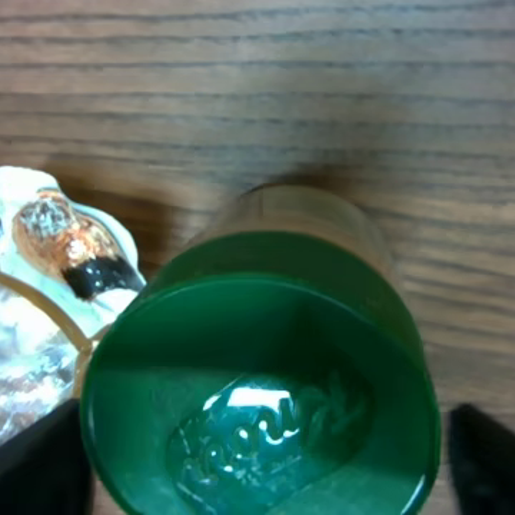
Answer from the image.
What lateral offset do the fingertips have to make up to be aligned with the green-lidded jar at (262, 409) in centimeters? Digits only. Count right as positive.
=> -0.3
